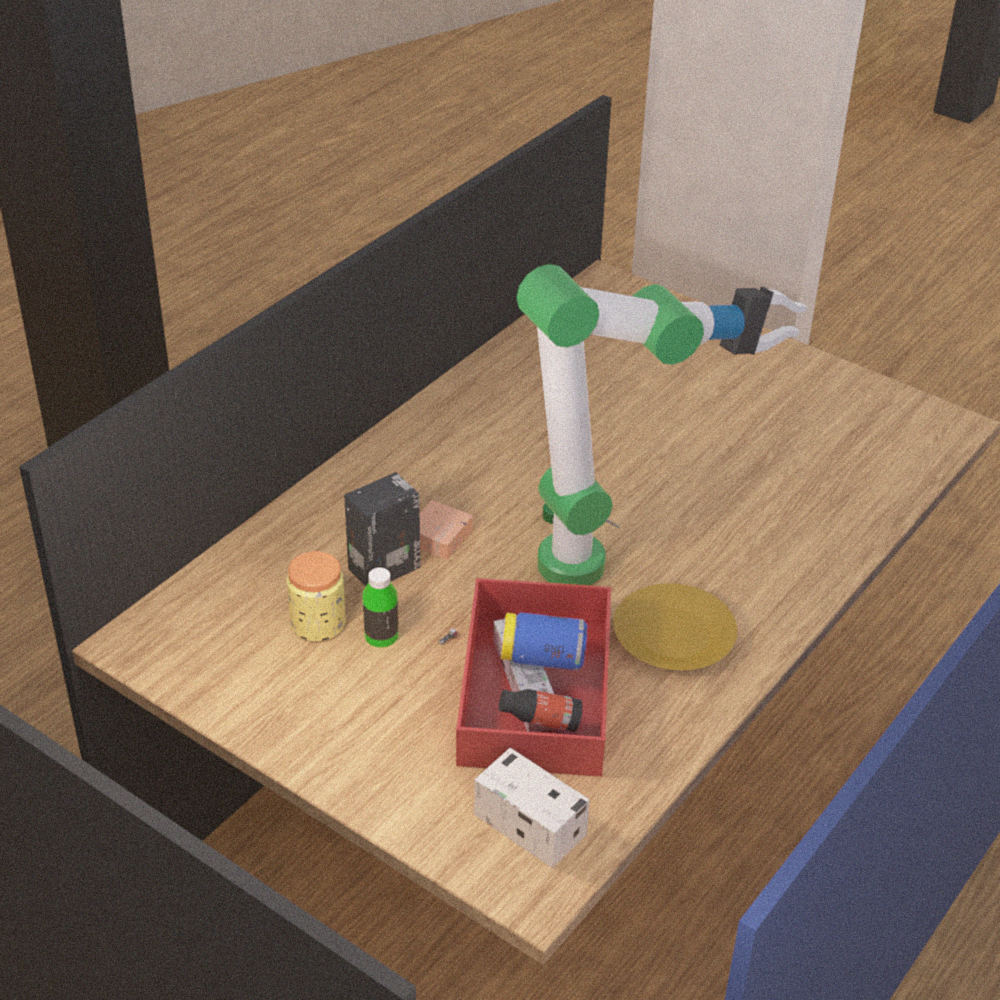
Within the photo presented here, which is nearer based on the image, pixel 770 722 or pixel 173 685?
pixel 173 685

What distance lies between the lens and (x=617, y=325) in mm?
2282

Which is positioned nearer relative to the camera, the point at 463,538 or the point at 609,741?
the point at 609,741

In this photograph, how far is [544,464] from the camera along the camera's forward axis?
2.80 metres

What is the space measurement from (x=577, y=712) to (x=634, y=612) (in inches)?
11.16

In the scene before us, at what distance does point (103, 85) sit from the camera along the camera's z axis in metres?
3.11

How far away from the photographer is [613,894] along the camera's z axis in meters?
2.90

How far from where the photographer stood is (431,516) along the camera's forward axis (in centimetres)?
264.6

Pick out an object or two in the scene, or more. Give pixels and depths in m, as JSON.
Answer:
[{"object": "box", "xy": [443, 529], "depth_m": 2.623}, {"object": "bottle", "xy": [380, 610], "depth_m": 2.417}]

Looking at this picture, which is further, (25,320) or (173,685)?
(25,320)

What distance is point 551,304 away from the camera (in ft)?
7.29

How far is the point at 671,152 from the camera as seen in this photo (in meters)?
3.41

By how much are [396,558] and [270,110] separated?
2.88m

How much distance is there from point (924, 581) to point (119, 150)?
1854 mm

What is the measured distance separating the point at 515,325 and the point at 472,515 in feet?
1.92

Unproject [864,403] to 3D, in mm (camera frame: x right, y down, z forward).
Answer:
(642, -170, 2950)

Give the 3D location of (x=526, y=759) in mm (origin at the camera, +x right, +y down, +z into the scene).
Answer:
(35, 343, 2211)

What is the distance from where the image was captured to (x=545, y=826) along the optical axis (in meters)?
2.13
